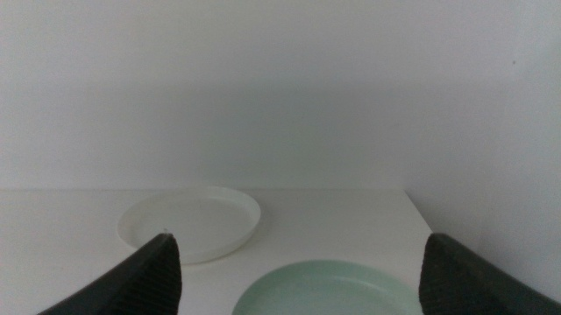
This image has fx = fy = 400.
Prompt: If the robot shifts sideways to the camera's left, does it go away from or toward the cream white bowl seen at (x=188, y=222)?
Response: Toward

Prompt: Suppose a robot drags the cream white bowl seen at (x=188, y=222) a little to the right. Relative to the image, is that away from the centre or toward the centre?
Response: Toward the centre

